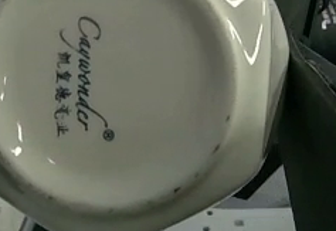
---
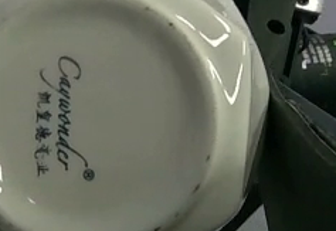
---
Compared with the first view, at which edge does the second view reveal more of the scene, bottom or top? top
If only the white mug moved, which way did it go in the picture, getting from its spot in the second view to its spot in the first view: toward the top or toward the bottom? toward the top
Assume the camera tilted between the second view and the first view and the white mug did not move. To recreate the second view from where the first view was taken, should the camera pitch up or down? up
